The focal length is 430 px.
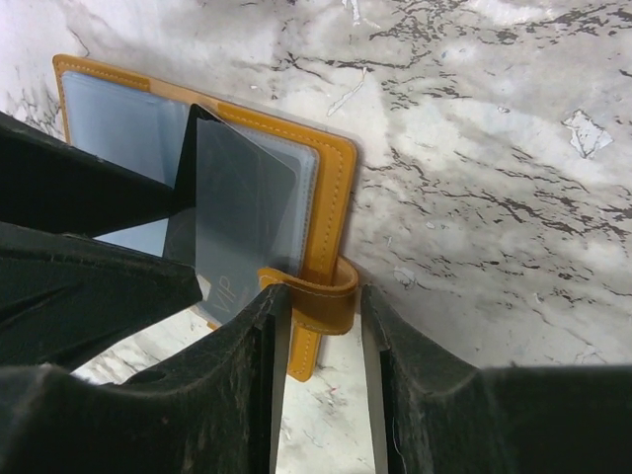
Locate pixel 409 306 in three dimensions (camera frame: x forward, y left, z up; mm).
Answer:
(148, -33, -24)

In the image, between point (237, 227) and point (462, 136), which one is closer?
point (462, 136)

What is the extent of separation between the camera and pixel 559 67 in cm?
10.3

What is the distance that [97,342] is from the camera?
13.1 cm

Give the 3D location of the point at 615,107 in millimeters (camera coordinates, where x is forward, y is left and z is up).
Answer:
(99, -72, 31)

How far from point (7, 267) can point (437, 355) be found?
0.339 ft

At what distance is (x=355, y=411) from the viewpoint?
17.9cm

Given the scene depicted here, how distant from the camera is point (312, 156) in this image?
0.15 m

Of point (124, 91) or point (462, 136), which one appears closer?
point (462, 136)

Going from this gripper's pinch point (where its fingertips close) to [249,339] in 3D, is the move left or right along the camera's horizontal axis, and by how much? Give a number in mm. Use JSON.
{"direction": "left", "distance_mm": 18}

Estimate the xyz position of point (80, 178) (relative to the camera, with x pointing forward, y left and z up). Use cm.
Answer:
(16.8, 9.0, 2.3)

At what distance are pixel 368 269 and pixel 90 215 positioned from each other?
0.11 m

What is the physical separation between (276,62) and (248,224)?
61 millimetres

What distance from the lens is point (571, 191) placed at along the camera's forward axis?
0.11 m

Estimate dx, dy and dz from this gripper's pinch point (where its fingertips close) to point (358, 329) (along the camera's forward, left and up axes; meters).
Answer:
(0.015, -0.014, -0.016)

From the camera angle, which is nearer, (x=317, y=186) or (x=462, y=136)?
(x=462, y=136)

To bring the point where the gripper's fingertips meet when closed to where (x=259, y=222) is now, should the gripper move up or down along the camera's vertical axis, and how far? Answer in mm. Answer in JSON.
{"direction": "up", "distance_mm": 25}

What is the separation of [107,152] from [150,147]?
0.03m

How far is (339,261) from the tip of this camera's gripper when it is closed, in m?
0.01

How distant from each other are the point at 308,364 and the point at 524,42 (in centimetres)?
14.1

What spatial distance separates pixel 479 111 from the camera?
0.381 feet

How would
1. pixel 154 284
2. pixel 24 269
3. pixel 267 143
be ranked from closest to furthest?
1. pixel 24 269
2. pixel 154 284
3. pixel 267 143

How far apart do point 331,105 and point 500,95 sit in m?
0.05

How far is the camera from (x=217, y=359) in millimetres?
83

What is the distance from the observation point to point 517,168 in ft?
0.38

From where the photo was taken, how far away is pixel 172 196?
7.40 inches

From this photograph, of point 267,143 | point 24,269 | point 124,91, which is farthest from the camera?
point 124,91
